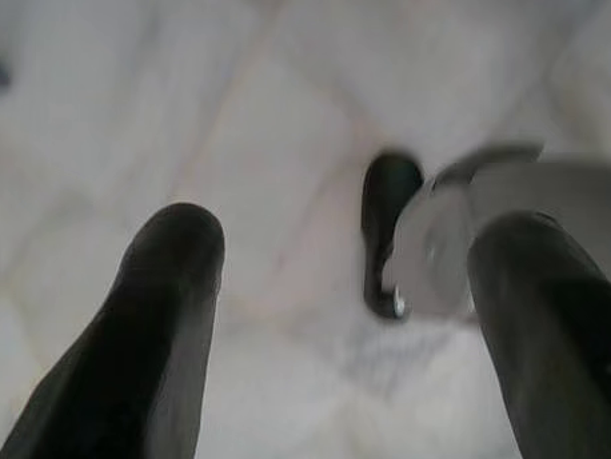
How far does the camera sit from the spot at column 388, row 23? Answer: 22.3 inches
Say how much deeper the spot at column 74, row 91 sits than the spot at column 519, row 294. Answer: 19.3 inches
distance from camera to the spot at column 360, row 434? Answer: 24.6 inches
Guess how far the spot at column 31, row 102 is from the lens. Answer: 22.6 inches
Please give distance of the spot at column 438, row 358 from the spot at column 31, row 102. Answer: 20.8 inches
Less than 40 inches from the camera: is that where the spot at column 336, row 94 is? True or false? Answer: True
